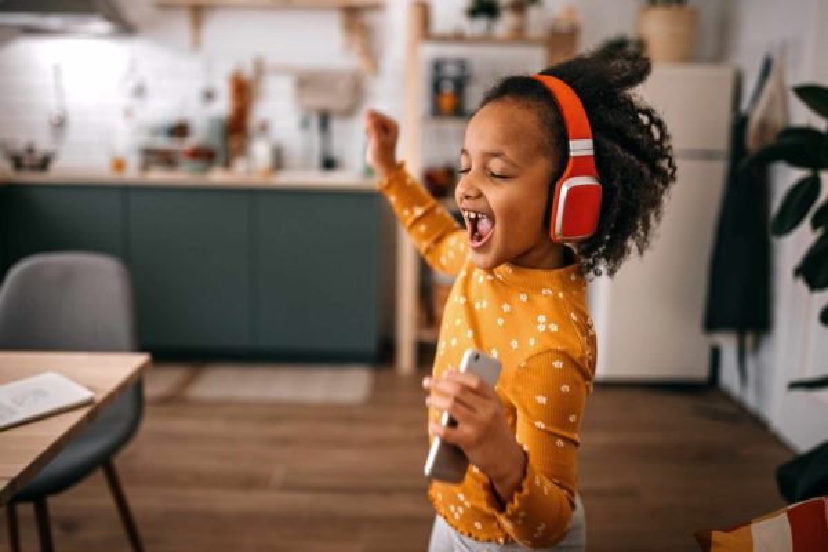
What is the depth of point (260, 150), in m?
3.857
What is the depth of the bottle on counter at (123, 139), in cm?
412.1
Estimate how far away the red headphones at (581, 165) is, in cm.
83.5
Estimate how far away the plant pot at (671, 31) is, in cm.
338.1
